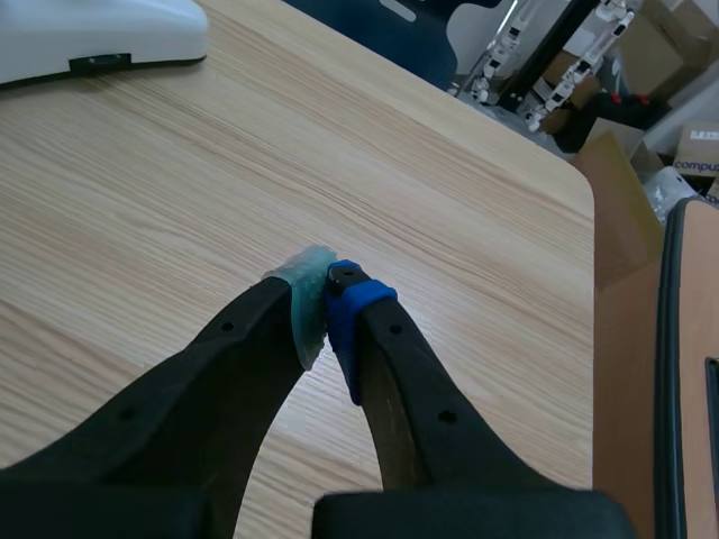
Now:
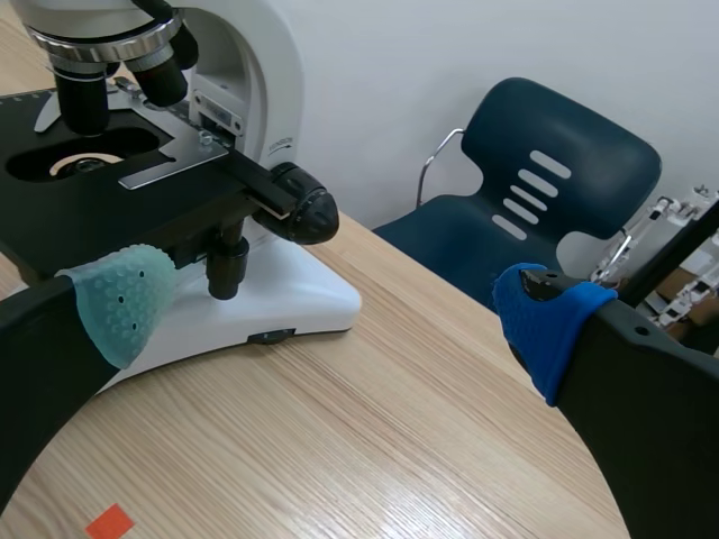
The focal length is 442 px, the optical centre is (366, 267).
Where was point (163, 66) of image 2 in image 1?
out of view
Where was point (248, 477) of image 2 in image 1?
[105, 204]
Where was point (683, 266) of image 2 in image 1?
[566, 48]
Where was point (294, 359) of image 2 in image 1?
[140, 94]
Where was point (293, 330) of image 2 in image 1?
[128, 56]
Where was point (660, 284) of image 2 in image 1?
[545, 70]
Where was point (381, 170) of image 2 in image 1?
out of view
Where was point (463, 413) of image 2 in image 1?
[342, 139]
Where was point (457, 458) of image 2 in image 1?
[338, 176]
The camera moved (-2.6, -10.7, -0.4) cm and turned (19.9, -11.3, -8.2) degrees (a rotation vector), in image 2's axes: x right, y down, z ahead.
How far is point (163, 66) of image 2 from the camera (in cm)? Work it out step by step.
Same point in image 1: out of view, so can't triangulate
Depth ≈ 21.1 cm
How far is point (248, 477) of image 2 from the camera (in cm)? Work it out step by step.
Same point in image 1: (105, 204)
Lens distortion: small
Corrected for the turn = (105, 204) rotated by (-19.9, 11.3, 8.2) degrees = (212, 330)
Disparity in y = 330 − 477 = -147 px
Pixels from centre = 330 − 267 = 63 px
Depth = (focal length × move down − pixels from centre × move ahead) ÷ disparity = (442 × (-10.7) − 63 × (-0.4)) ÷ (-147) = (-4729.4 − (-25.2)) ÷ (-147) = -4704.2 ÷ (-147) = 32.0 cm
